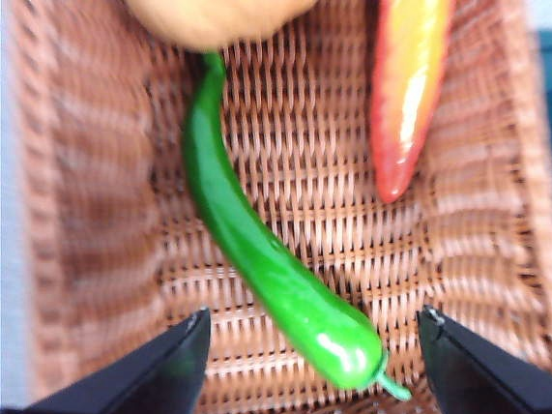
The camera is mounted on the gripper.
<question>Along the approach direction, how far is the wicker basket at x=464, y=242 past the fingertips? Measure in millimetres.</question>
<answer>Still 87 millimetres.</answer>
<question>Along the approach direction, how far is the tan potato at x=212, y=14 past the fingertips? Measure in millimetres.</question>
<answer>Still 88 millimetres.</answer>
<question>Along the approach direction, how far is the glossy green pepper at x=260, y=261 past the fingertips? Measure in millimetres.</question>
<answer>Still 50 millimetres.</answer>
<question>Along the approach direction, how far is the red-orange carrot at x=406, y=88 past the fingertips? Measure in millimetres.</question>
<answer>Still 103 millimetres.</answer>
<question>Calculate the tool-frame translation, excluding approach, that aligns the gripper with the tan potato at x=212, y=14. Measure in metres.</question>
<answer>You'd move 0.04 metres left and 0.09 metres up.</answer>
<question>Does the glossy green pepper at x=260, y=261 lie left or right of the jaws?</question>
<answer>Left, judging by the image.</answer>
